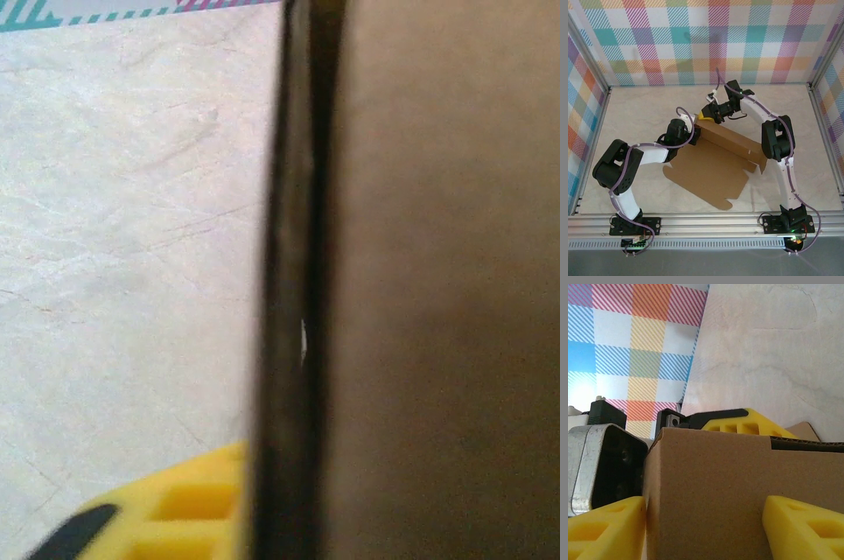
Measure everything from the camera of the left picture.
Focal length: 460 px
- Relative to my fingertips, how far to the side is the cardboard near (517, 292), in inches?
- Right: 0.8 in.
